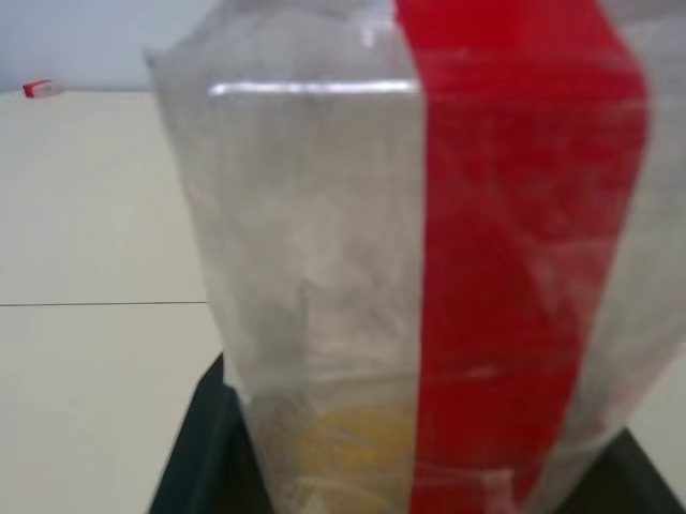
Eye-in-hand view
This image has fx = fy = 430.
Pixel 104,315 has a depth from the camera of 19.9 centimeters.
Taking depth into account, pixel 104,315 and pixel 120,314 are 0.8 centimeters apart.
Between pixel 120,314 and pixel 26,84, the one that lies farther from the camera is pixel 26,84.
